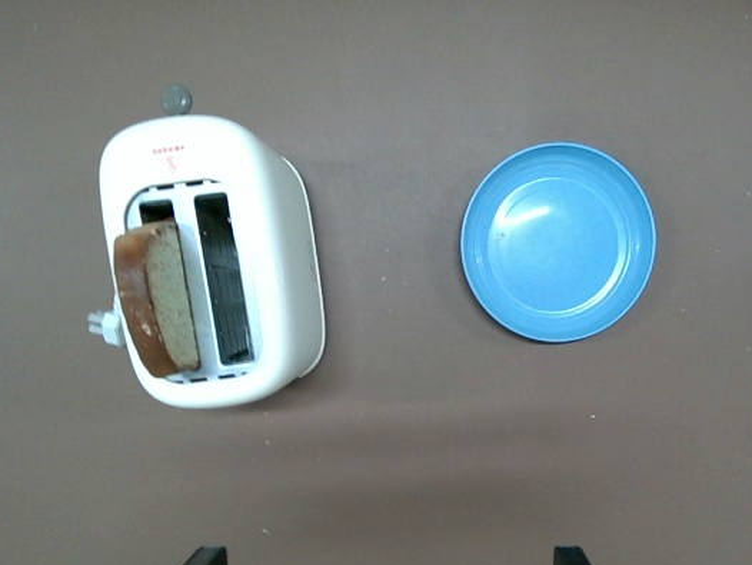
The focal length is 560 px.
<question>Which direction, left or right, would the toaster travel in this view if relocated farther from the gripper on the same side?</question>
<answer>left</answer>
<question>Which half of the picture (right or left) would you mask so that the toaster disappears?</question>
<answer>left</answer>
